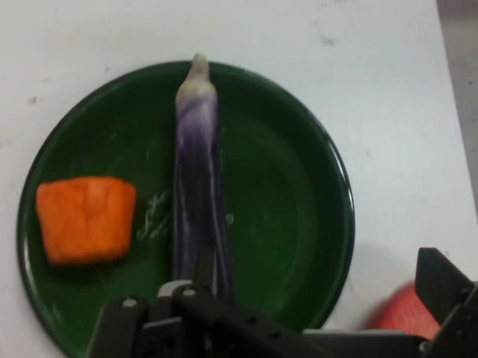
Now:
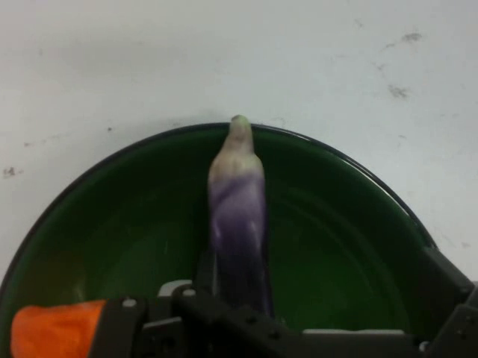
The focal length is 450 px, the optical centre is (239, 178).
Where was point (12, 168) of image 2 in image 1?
[34, 97]
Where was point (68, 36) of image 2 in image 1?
out of view
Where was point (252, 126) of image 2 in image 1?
[209, 62]
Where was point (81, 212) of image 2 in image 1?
[84, 126]
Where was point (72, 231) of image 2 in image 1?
[78, 140]
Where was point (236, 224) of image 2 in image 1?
[190, 129]
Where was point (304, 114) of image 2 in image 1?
[254, 58]
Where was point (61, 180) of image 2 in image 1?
[70, 107]
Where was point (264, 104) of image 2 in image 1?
[224, 50]
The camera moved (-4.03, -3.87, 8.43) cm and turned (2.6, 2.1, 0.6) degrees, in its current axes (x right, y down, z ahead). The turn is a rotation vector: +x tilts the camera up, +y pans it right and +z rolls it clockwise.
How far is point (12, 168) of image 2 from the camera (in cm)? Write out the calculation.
Match in image 1: (34, 97)
Lens distortion: small
With the camera's turn undone = (34, 97) rotated by (-2.6, -2.1, -0.6) degrees = (15, 119)
Disparity in y = 119 - 168 = -49 px
Pixels from centre = 119 - 178 = -59 px
Depth = (focal length * move down - pixels from centre * move ahead) / disparity = (450 * (-3.87) - (-59) * 8.43) / (-49) = (-1741.5 - (-497.37)) / (-49) = -1244.13 / (-49) = 25.4 cm
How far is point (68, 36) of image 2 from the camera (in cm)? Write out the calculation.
Match in image 1: out of view, so can't triangulate
Estimated depth ~ 28.3 cm
